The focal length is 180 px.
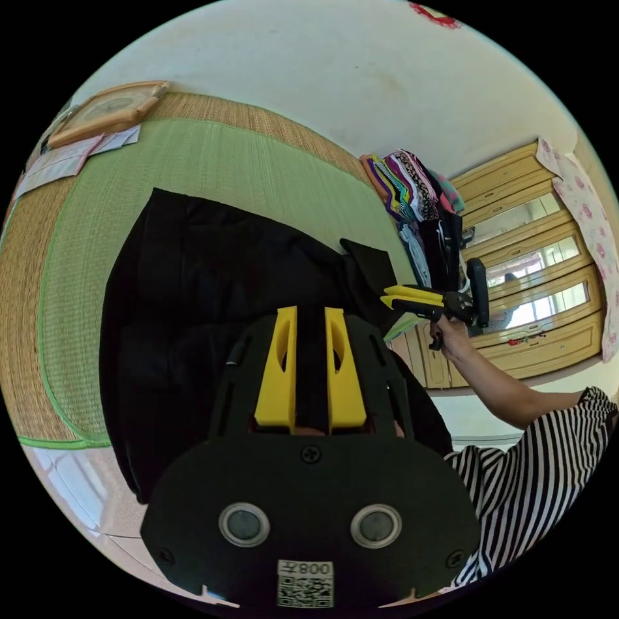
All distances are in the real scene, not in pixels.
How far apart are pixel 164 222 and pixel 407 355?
2.46 meters

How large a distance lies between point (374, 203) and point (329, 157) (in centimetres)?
34.6

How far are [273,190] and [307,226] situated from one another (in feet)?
0.47

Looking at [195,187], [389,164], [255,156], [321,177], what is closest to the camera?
[195,187]

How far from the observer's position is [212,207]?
1.001 ft

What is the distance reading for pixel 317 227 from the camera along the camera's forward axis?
20.34 inches

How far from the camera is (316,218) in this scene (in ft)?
1.73

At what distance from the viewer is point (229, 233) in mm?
318

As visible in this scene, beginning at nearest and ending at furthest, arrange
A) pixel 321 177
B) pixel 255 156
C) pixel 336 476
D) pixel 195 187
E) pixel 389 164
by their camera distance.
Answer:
pixel 336 476 < pixel 195 187 < pixel 255 156 < pixel 321 177 < pixel 389 164

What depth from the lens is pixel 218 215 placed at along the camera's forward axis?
312 millimetres

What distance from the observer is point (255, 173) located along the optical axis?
42.9cm

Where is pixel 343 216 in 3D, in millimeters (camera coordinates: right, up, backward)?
(125, 345, -628)

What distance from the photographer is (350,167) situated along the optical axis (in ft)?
2.87

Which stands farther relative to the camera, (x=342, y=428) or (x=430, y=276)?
(x=430, y=276)

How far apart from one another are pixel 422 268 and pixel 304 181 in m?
0.79

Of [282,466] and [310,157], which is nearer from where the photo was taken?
[282,466]

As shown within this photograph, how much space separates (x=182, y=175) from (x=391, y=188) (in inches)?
44.48

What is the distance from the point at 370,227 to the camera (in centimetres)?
75.1

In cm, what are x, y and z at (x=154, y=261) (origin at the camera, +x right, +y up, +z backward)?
(-23.9, 7.7, -21.7)

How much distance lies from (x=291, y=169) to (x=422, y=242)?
816 millimetres

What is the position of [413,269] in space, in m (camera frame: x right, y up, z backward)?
(0.603, 0.237, -0.957)

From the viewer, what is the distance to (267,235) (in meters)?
0.37

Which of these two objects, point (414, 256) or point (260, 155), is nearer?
point (260, 155)
